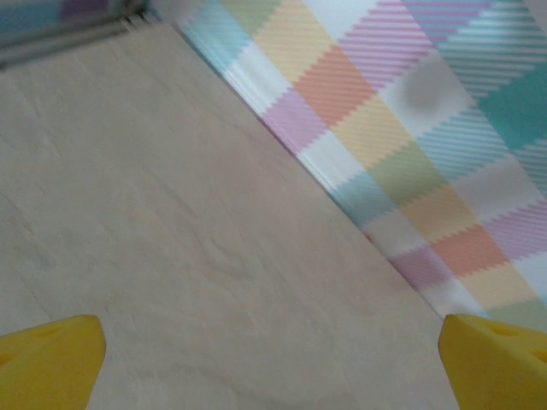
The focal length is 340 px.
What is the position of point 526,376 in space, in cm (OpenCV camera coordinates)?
(4.9, 3.3, 6.4)

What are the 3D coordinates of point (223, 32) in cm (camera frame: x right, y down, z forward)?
(-6.7, -25.8, 49.4)

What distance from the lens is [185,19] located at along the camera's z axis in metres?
0.504

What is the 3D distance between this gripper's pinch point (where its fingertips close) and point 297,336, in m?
0.339

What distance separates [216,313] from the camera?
0.350 metres

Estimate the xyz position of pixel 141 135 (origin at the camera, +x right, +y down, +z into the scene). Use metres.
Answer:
(-0.146, -0.081, 0.384)

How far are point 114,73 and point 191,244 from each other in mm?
226

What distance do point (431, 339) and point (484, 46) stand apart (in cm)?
47.7

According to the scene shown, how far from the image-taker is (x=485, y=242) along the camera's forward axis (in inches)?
20.89

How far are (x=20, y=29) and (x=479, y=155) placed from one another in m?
0.597

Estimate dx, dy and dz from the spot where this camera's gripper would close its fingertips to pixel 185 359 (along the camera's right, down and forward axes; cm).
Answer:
(-7.8, 10.7, 21.6)

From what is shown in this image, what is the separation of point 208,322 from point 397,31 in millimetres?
409

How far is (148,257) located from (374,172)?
14.46 inches

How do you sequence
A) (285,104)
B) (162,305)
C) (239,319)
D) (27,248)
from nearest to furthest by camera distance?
(27,248)
(162,305)
(239,319)
(285,104)

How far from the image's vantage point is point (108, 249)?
30.7 cm

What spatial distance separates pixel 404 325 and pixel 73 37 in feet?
2.099

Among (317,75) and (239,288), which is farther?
(317,75)

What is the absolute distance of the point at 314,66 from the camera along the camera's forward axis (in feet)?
1.555

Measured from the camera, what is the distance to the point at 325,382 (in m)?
0.402

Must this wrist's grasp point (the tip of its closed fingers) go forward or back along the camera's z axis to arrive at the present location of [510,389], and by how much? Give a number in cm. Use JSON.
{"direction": "back", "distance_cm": 2.5}

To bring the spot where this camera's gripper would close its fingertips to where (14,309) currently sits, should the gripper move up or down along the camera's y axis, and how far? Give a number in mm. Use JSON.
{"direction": "down", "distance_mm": 41}

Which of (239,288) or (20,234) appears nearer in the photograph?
(20,234)

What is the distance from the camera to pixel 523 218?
19.15 inches

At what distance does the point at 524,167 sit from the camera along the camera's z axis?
44.8cm

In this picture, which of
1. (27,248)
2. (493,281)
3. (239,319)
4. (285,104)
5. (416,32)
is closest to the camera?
(27,248)

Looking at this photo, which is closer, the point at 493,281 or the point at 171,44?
the point at 171,44

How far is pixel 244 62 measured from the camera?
50.9cm
